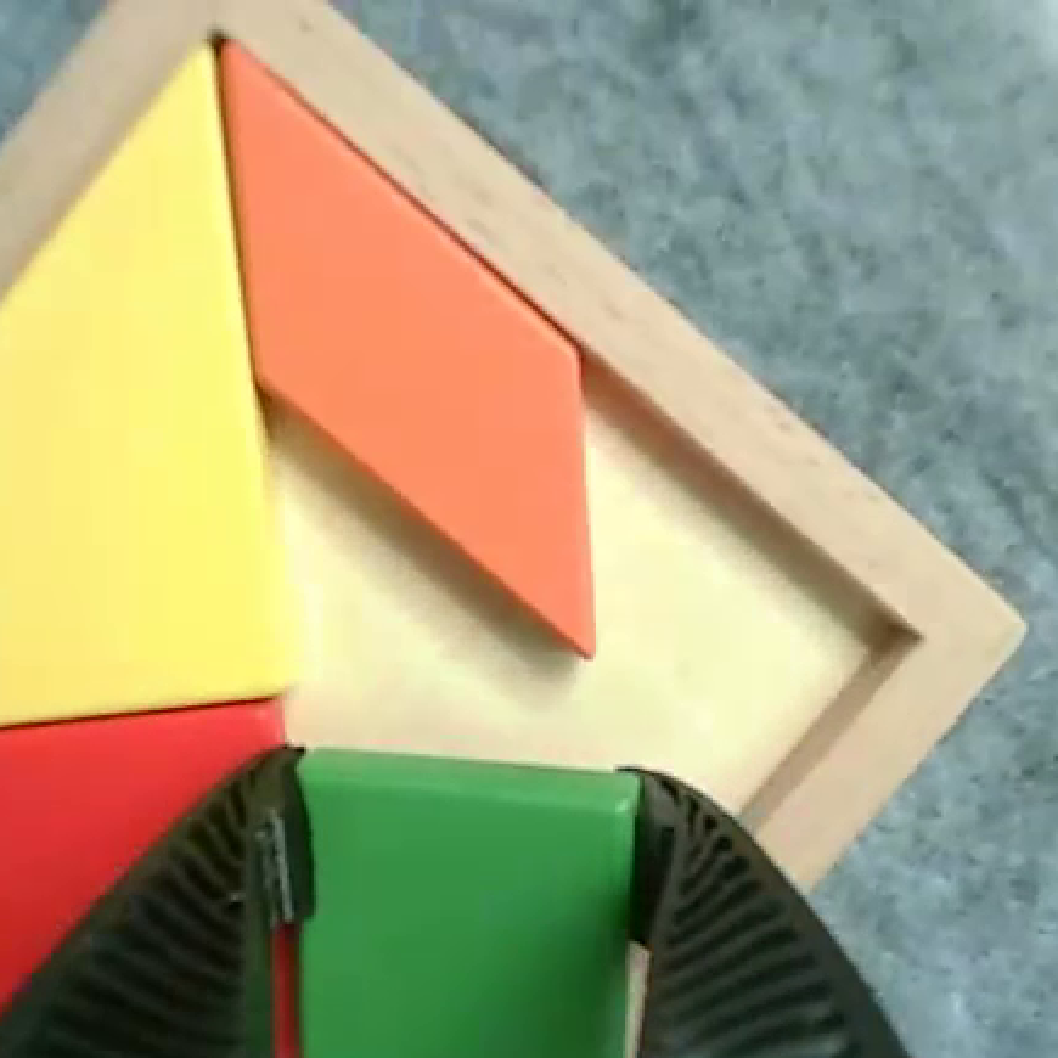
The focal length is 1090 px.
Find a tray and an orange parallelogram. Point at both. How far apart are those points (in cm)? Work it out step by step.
Tray: pixel (769, 465), depth ≈ 12.5 cm
Orange parallelogram: pixel (412, 344), depth ≈ 11.9 cm
Difference across the image ≈ 4.2 cm
Depth difference = 12.5 - 11.9 = 0.6 cm
Distance = sqrt(difference across the image^2 + depth difference^2) = sqrt(4.2^2 + 0.6^2) = 4.2 cm
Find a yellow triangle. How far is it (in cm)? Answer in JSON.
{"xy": [40, 511], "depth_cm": 11.8}
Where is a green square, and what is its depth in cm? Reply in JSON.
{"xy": [463, 925], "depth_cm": 11.3}
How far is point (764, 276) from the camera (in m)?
0.130
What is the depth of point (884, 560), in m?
0.127
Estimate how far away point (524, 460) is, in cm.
12.2
